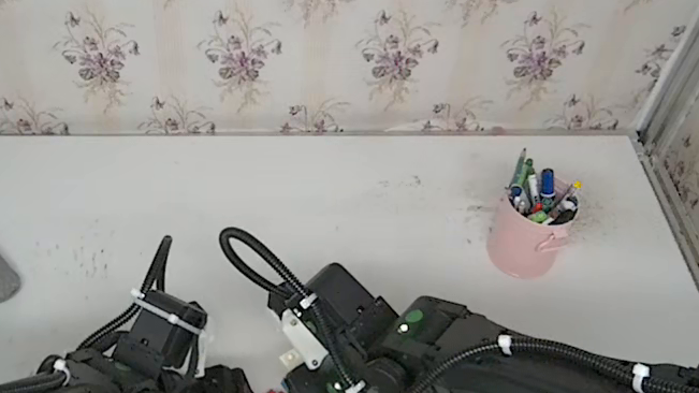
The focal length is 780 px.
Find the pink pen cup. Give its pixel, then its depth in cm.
(528, 229), 98.1 cm
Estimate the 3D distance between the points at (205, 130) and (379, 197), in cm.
30.0
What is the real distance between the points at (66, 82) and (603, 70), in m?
0.81
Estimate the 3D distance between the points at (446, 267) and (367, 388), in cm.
46.4
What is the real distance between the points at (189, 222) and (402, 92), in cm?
38.9
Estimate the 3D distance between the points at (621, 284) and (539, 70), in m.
0.34
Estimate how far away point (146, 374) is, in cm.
72.7
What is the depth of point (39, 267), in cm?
106.7
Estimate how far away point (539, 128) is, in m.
1.27
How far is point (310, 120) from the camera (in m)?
1.25
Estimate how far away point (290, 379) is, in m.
0.78
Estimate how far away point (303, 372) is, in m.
0.79
